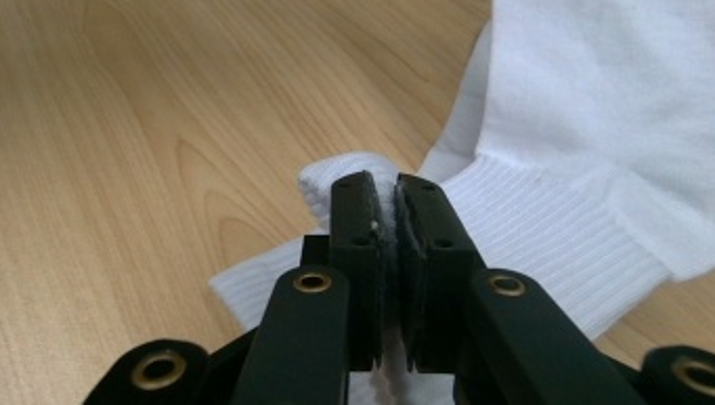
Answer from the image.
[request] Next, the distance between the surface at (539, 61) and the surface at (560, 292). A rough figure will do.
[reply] 9 centimeters
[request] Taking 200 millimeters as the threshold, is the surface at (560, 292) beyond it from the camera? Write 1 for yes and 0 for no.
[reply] 0
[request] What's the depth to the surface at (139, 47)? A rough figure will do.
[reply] 23 centimeters
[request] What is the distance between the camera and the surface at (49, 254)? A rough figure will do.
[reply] 16 centimeters
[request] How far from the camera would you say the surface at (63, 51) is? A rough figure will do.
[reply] 22 centimeters
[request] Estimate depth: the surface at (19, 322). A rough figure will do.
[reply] 14 centimeters
